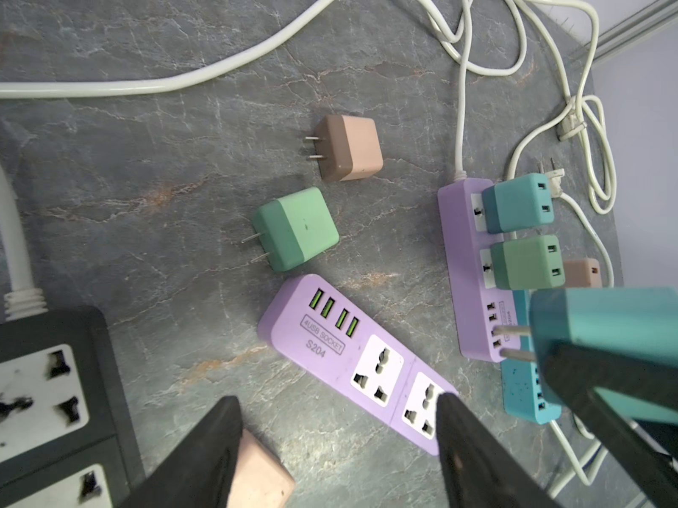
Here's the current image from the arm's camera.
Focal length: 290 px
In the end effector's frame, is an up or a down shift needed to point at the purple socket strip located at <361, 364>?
For pointing at the purple socket strip located at <361, 364>, the required vertical shift in gripper coordinates is down.
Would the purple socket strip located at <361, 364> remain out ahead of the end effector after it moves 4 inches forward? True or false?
false
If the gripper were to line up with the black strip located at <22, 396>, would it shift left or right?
Going by the photo, left.
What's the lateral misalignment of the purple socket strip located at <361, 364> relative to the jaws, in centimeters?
For the purple socket strip located at <361, 364>: 2.0 centimeters to the right.
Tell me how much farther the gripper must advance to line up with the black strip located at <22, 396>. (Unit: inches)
About 0.7 inches.
